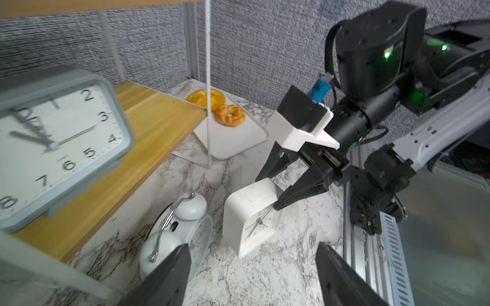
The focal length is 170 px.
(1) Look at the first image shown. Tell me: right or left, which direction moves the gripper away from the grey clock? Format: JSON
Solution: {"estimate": "right"}
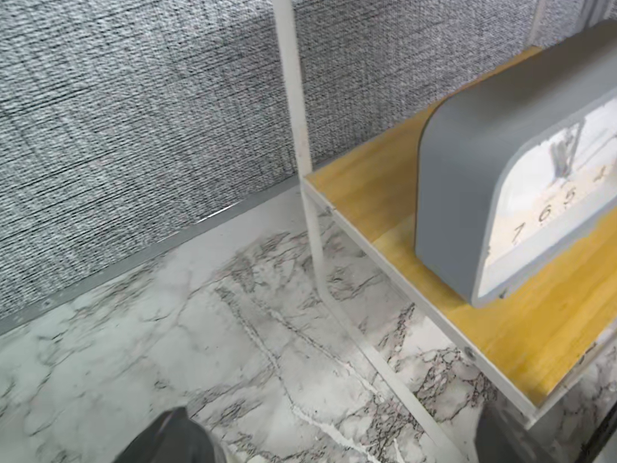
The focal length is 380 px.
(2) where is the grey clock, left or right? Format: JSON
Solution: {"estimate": "right"}
